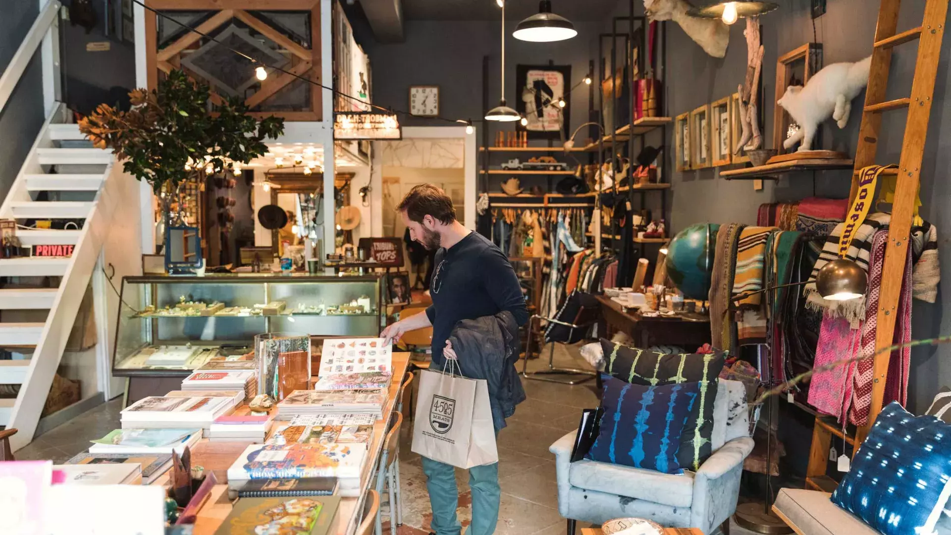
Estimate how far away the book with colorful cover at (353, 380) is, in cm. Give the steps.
Endpoints: (318, 381), (390, 381)
Real size: about 28.7 cm
Size in the image = 390 - 318 = 72 px
Focal length: about 700 px
Distance from the camera = focal length * real size / size in the image = 700 * 28.7 / 72 = 279.0 cm
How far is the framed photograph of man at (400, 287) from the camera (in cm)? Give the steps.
Endpoints: (398, 271), (398, 303)
Real size: about 28.2 cm
Size in the image = 303 - 271 = 32 px
Distance from the camera = focal length * real size / size in the image = 700 * 28.2 / 32 = 616.9 cm
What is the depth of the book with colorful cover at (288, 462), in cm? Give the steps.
Endpoints: (231, 464), (364, 462)
Real size: about 35.3 cm
Size in the image = sqrt((364 - 231)^2 + (464 - 462)^2) = 133 px
Distance from the camera = focal length * real size / size in the image = 700 * 35.3 / 133 = 185.8 cm
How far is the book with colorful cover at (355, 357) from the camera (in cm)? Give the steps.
Endpoints: (320, 358), (391, 354)
Real size: about 30.4 cm
Size in the image = sqrt((391 - 320)^2 + (358 - 354)^2) = 71 px
Distance from the camera = focal length * real size / size in the image = 700 * 30.4 / 71 = 299.7 cm
